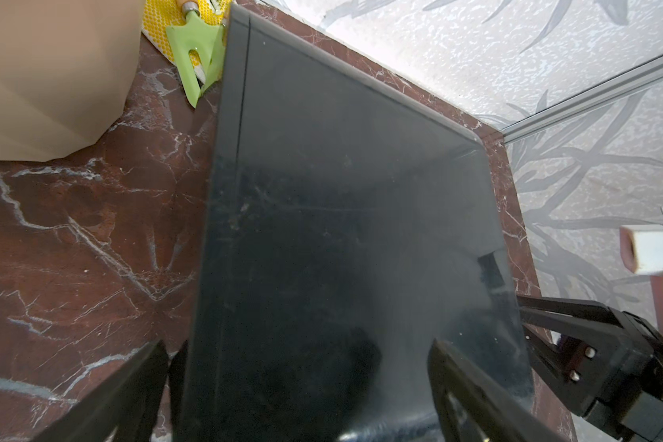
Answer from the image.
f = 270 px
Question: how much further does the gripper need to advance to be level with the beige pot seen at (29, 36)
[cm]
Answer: 5.8 cm

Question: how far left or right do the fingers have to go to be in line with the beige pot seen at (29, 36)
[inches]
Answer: 4.1 in to the left

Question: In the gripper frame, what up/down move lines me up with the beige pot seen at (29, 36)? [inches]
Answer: 3.8 in up

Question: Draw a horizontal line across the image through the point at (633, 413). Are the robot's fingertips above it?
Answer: yes

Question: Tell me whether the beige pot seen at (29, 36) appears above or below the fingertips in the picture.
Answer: above

